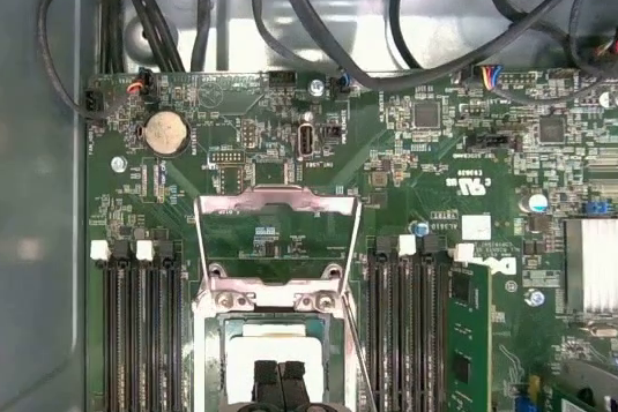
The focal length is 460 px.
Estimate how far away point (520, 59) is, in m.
0.223
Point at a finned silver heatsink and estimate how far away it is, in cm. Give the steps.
Pixel: (595, 240)
Endpoints: (595, 218), (595, 313)
Apparent size = 313 − 218 = 95 px
Physical size ≈ 4.2 cm
Distance from the camera = focal length × physical size ÷ apparent size = 460 × 4.2 ÷ 95 = 20.3 cm
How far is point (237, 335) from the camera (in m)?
0.209
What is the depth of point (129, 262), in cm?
20.9
